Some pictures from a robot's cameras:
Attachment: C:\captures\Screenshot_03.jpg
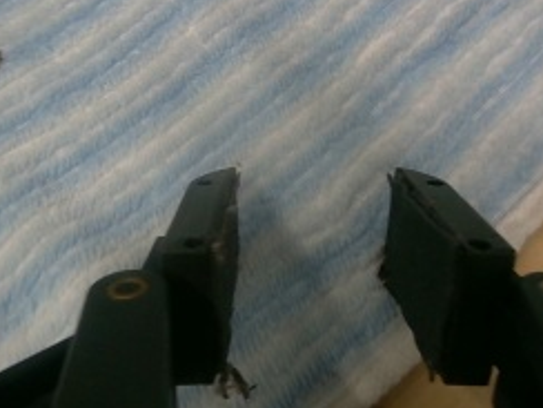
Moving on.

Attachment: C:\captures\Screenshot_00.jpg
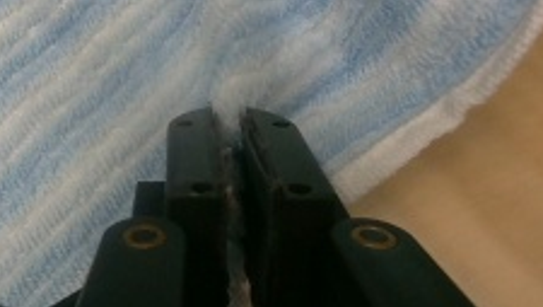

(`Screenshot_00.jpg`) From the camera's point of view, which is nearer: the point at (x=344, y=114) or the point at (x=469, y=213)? the point at (x=344, y=114)
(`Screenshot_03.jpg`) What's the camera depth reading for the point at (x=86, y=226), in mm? 117 mm
